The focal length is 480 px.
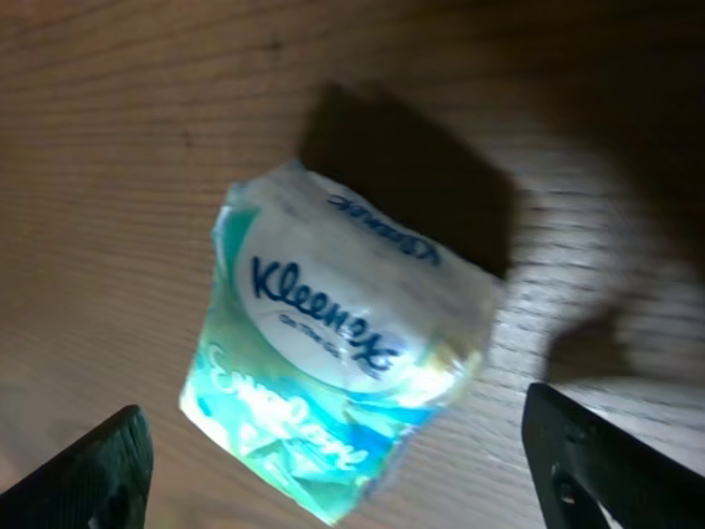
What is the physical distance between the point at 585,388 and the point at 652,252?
32 millimetres

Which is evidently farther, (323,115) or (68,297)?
(68,297)

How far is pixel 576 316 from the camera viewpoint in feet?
0.313

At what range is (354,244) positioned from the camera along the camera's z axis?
0.084 metres

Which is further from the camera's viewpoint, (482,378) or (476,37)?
(482,378)

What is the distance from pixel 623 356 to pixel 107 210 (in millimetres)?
152

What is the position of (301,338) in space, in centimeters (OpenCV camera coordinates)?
(-0.9, 1.4, 8.7)

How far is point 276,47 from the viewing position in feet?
0.332

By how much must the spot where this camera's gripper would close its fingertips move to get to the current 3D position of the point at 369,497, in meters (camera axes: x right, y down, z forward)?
(0.012, 0.039, 0.057)

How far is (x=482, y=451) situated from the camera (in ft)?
0.398

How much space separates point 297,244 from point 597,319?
5.9 cm

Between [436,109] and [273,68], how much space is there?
0.038 m

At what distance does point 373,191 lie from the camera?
0.105 metres

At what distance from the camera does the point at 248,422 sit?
10.7 cm

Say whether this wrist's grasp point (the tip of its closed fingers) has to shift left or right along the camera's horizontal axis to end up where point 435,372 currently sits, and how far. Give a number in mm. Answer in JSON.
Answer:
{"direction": "right", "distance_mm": 20}

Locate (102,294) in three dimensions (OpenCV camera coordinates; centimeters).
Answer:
(-9.9, 1.2, 18.1)

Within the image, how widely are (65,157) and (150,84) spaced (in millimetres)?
56

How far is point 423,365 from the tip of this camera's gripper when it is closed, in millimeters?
29

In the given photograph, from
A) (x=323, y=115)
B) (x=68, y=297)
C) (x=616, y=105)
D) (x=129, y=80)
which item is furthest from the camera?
(x=68, y=297)

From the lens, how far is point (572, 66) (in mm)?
78

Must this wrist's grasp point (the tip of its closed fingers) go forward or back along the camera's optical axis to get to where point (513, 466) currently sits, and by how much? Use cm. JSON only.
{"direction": "forward", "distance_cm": 2.4}

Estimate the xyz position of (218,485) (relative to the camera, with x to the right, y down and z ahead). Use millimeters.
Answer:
(-58, 95, 200)

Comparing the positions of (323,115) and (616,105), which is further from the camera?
(323,115)

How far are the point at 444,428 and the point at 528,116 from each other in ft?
0.258

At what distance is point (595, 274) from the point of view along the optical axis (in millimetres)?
90

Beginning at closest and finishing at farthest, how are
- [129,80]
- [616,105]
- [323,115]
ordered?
[616,105]
[323,115]
[129,80]

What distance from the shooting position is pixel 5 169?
178 mm
